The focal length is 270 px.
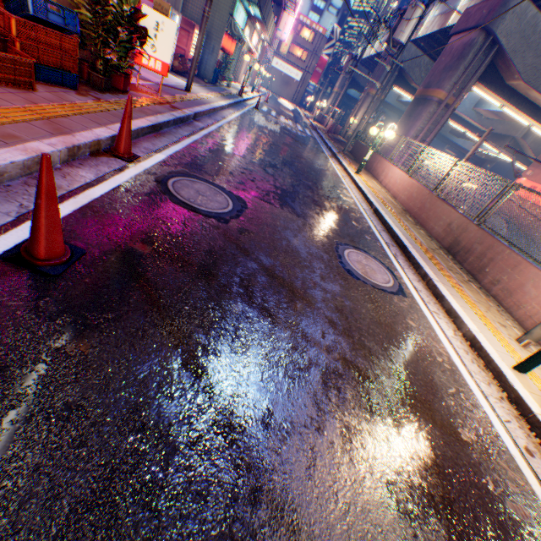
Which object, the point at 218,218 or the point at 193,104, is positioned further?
the point at 193,104

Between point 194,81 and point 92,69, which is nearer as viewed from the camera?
point 92,69

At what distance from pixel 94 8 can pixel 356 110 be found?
28396 millimetres

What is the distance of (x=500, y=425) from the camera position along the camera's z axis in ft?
10.2

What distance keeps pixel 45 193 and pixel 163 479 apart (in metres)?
1.96

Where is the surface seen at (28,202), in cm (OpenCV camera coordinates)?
(-229, -64, 256)

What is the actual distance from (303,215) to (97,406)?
484 cm

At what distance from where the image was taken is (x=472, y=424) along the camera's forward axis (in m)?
2.89

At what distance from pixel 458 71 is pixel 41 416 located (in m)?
20.5

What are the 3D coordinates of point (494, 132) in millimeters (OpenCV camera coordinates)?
(22743, -14059, 27516)

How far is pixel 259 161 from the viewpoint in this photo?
7.57 meters

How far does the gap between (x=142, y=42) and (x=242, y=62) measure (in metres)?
24.2

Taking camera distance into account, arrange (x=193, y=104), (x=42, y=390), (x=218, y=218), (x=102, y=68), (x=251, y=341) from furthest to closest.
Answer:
(x=193, y=104)
(x=102, y=68)
(x=218, y=218)
(x=251, y=341)
(x=42, y=390)

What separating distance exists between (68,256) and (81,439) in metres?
1.44

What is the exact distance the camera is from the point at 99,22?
18.4 feet

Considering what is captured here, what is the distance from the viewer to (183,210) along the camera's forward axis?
3.71 m

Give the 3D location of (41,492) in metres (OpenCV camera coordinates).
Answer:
(-1.04, 1.01, 1.23)

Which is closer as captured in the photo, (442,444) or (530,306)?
(442,444)

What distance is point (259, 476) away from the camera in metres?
1.66

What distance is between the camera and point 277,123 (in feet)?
55.3

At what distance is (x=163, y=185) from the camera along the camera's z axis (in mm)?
4023

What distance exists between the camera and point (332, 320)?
10.6ft

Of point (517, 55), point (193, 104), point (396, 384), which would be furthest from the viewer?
point (517, 55)
